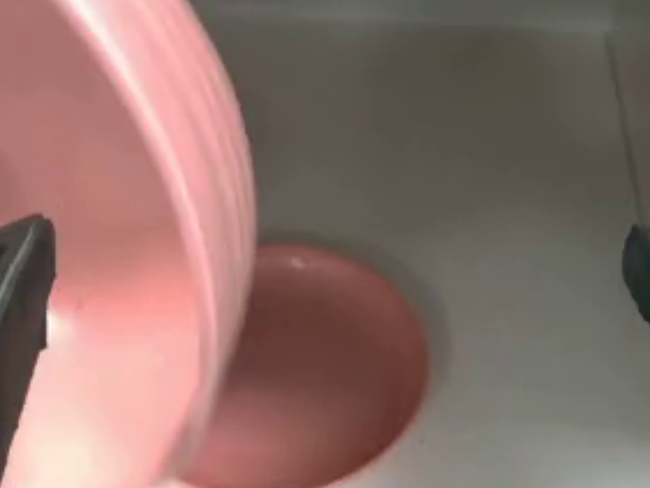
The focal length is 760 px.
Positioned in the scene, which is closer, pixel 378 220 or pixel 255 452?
pixel 255 452

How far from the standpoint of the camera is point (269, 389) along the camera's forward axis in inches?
15.98

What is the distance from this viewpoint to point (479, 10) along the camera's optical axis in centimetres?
69.0

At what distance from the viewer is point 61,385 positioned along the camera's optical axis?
18.6cm

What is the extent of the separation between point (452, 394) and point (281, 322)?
104 millimetres

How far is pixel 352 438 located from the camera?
383mm

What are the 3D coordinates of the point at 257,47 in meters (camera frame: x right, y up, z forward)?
(-0.063, 0.178, 0.685)

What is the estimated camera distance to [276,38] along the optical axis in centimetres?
69.6

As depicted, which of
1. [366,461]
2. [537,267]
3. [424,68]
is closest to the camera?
[366,461]

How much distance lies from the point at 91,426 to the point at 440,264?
1.133 ft

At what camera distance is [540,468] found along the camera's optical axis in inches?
15.01

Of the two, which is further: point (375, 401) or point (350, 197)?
point (350, 197)

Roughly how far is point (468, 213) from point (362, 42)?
230 mm

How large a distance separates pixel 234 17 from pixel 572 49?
311 millimetres

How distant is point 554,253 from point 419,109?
0.606 ft

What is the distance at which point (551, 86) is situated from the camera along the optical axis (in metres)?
0.65

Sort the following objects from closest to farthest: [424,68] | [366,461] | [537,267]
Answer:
[366,461]
[537,267]
[424,68]

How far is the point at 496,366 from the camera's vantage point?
1.414ft

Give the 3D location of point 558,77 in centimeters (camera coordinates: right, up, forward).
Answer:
(19.8, 14.2, 65.9)

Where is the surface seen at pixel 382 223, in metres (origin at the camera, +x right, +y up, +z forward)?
(0.038, 0.014, 0.528)

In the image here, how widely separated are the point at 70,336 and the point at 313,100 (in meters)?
0.47

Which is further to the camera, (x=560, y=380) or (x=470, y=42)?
(x=470, y=42)

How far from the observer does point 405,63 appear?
667 millimetres
